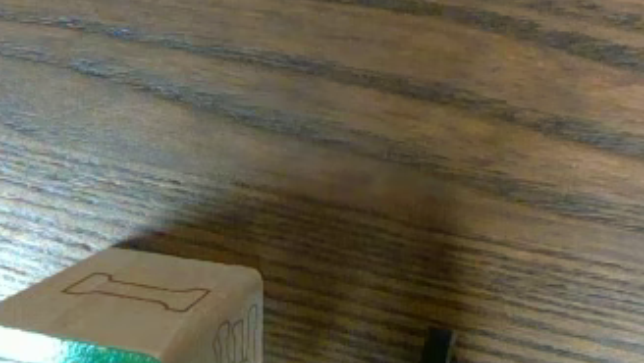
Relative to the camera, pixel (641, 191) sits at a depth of 8.4 centimeters.
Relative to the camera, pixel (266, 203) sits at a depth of 10.1 centimeters.
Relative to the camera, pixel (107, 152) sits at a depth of 10.7 centimeters.
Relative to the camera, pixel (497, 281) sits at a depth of 9.2 centimeters.
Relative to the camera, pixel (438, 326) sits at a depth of 9.6 centimeters.
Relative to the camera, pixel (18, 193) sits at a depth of 11.5 centimeters.
